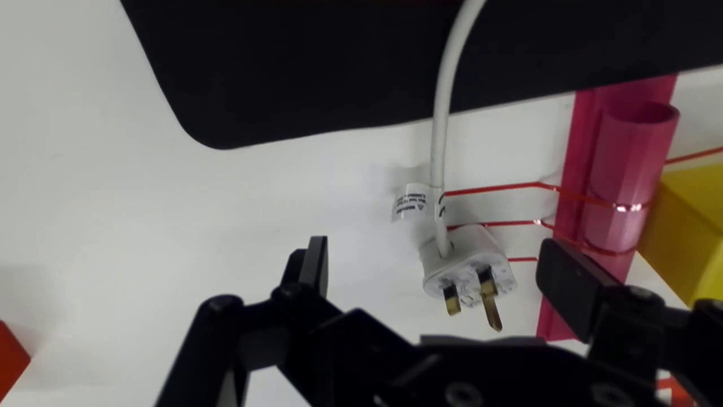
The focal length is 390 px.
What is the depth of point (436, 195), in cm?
19.4
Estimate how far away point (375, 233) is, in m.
0.225
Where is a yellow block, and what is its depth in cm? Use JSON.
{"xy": [681, 239], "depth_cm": 18.8}
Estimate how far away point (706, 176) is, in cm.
19.4
